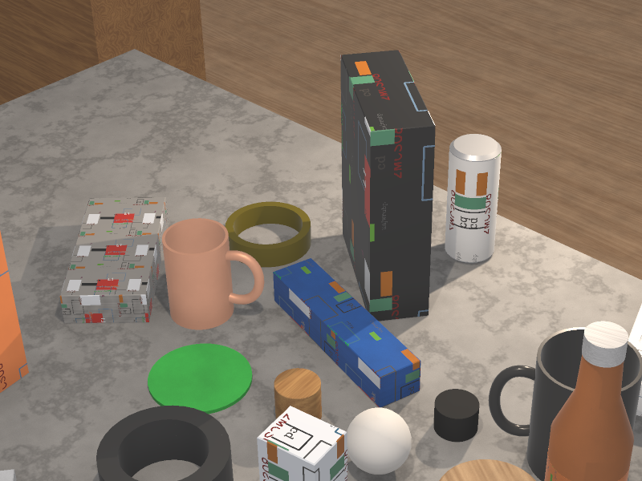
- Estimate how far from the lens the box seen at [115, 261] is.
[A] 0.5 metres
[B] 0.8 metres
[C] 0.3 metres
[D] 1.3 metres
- [D] 1.3 metres
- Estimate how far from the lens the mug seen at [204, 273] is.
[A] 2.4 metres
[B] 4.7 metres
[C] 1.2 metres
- [C] 1.2 metres
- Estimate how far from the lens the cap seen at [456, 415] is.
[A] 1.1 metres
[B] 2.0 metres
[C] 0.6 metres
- [A] 1.1 metres
